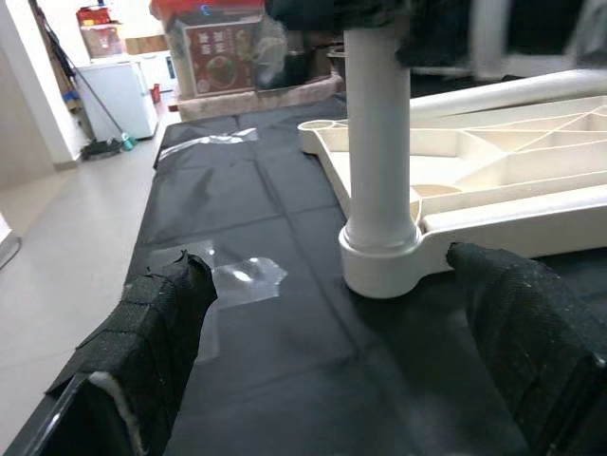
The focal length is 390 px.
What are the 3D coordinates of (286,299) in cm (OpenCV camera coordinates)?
(-1.2, 5.0, 27.1)

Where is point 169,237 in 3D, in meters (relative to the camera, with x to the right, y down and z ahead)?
(-0.130, 0.010, 0.373)

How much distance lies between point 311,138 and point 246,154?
121 mm

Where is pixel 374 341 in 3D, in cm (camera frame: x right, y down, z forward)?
(4.1, 6.7, 22.7)

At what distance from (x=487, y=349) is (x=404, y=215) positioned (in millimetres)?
155

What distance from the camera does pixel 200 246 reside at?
352 mm

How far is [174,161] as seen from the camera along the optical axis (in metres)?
0.597

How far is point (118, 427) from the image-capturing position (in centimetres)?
6.3

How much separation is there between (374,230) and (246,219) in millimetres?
184

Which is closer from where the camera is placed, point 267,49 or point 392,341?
point 392,341

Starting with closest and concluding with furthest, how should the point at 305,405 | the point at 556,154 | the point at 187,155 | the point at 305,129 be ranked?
the point at 305,405 < the point at 556,154 < the point at 305,129 < the point at 187,155

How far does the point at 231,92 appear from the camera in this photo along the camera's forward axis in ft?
3.865

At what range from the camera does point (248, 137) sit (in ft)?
2.160

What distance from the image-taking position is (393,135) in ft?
0.687

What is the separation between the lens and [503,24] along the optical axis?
148 mm

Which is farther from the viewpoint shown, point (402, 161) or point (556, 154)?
point (556, 154)

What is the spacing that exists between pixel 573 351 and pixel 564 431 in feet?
0.048

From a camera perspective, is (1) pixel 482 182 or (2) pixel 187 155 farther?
(2) pixel 187 155

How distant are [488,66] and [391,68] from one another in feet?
0.164

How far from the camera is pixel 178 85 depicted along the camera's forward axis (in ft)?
3.821

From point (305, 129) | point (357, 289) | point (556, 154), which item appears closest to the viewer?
point (357, 289)

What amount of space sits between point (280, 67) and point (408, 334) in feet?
3.618

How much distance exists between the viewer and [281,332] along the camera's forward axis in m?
0.242
